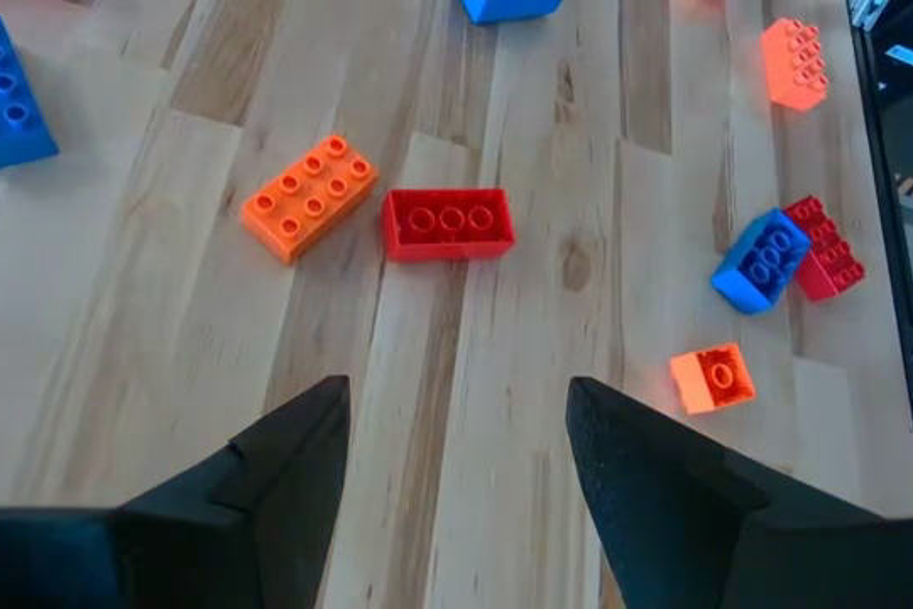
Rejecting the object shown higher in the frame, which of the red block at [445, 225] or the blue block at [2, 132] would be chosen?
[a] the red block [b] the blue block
a

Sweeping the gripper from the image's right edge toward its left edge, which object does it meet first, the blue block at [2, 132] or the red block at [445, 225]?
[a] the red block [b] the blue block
a

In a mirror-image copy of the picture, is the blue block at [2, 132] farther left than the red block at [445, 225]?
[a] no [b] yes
a

